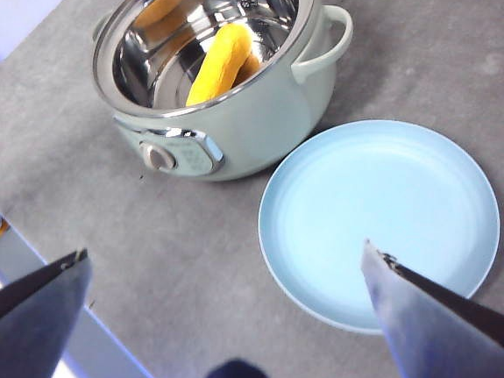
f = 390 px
> Give me the width of the round knob at column 156, row 157, please. [centimetres] Leave out the unit.
4
> What is the direct line distance between the round knob at column 156, row 157 and the plate at column 392, row 183 in centimetres? Leave out the unit.
23
> how far away is the round knob at column 156, row 157 from the camera in this shot
[centimetres] Leave out the unit.
38
